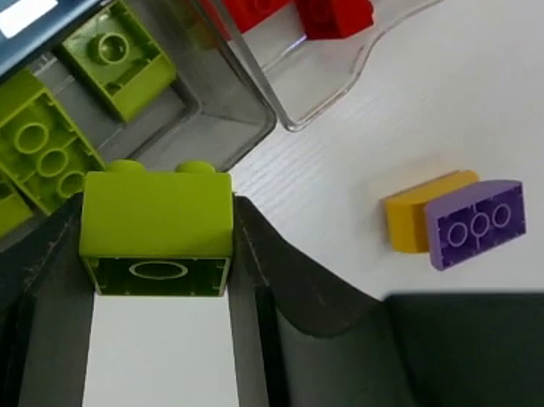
> Pushing it toward the image centre, which direction does the purple brick at (480, 215) go: left or right?
left
> Compared with the spot now at the image centre, does the purple brick at (480, 215) slip out of the picture earlier or later when the camera turns left?
earlier
